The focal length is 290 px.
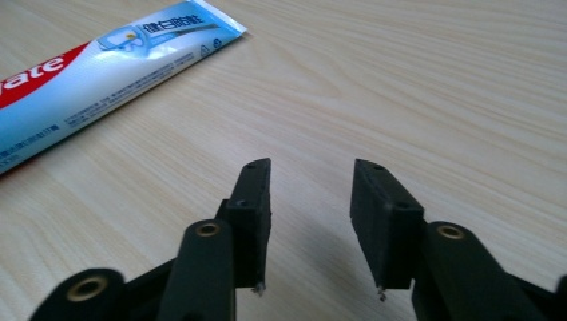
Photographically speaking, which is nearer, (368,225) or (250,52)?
(368,225)

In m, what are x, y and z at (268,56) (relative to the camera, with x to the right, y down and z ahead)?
(-0.010, -0.070, 0.197)

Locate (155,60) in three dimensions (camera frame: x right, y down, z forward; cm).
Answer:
(-7.9, -6.2, 17.9)

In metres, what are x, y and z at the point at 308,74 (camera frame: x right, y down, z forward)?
(0.016, -0.055, 0.185)

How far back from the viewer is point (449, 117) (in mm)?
160

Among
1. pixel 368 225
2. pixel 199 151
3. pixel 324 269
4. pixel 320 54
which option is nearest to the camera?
pixel 368 225

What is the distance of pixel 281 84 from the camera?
7.14 inches

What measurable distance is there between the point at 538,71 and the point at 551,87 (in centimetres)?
1.4

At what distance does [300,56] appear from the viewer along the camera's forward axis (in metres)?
0.195

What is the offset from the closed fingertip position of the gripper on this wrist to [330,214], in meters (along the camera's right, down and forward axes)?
(0.013, 0.018, 0.021)

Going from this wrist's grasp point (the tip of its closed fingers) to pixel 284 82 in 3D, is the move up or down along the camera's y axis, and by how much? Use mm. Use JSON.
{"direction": "up", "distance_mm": 56}

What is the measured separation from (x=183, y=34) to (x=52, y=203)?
0.414 feet

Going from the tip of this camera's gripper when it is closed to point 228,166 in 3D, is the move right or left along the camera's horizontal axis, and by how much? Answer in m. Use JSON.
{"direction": "left", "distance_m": 0.037}

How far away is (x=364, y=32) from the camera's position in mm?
205

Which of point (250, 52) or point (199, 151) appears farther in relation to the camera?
point (250, 52)

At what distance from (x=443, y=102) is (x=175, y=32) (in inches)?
6.79

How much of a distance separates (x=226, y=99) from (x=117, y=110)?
0.069 m

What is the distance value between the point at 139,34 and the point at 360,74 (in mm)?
142

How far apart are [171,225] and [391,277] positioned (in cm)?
10.1

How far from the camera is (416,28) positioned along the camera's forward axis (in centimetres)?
20.4

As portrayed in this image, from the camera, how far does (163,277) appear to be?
62 mm

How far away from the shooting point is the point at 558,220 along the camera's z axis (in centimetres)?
12.5

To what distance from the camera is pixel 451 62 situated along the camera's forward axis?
0.183 meters

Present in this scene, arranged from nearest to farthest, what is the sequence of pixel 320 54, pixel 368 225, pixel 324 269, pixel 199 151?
pixel 368 225 → pixel 324 269 → pixel 199 151 → pixel 320 54

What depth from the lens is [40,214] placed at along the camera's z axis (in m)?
0.143

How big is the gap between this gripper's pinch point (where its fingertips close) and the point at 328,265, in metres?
0.040
